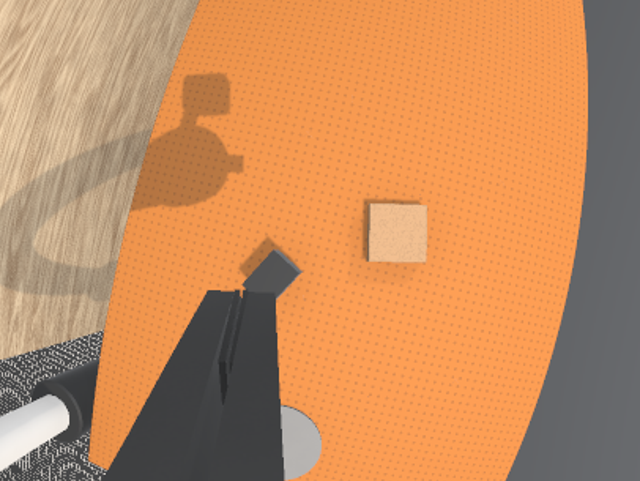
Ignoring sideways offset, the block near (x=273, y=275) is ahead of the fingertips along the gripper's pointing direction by 25 centimeters.
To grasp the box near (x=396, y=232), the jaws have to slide right.
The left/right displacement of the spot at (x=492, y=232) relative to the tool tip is 24 centimeters to the right.
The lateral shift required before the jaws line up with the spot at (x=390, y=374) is 12 centimeters to the right.
